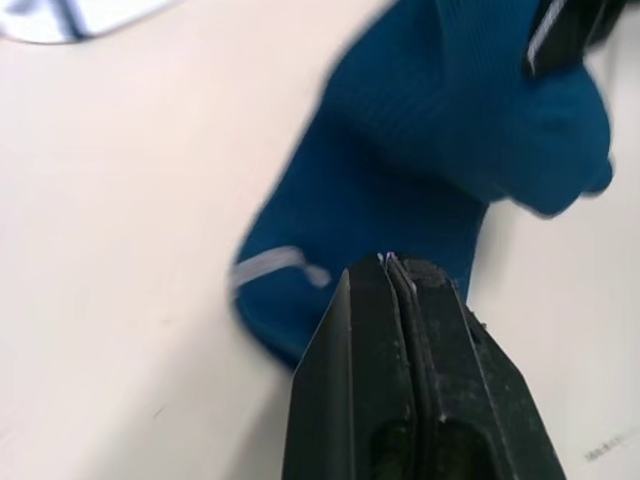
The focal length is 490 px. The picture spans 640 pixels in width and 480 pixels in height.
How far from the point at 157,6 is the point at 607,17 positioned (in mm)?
234

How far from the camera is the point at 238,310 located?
156mm

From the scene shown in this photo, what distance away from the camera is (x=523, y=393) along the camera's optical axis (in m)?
0.06

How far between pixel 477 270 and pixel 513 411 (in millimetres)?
125

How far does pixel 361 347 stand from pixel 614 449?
128 millimetres

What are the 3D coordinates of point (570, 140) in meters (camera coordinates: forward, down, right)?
(0.119, -0.025, 0.063)

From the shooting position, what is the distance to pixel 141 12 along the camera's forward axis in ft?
0.87

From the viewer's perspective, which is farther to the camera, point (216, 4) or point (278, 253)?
point (216, 4)

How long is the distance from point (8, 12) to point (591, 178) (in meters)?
0.29

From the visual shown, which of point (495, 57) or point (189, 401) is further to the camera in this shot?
point (189, 401)

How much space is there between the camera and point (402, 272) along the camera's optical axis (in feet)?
0.26

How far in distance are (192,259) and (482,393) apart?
0.13 metres

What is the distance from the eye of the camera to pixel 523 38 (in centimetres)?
10.9

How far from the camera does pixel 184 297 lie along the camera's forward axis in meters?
0.17

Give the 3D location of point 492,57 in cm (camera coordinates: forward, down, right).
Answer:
(11.0, -4.2, 4.0)

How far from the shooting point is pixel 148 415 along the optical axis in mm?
144

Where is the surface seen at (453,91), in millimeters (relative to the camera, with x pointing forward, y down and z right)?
(116, -36, 32)

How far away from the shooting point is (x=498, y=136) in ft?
0.39

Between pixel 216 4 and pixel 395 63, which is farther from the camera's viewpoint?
pixel 216 4

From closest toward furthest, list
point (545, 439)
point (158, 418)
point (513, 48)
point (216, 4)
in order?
point (545, 439), point (513, 48), point (158, 418), point (216, 4)

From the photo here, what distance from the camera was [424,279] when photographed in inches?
3.03

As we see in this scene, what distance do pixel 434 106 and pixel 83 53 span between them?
7.82 inches

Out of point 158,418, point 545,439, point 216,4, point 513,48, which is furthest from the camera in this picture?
point 216,4
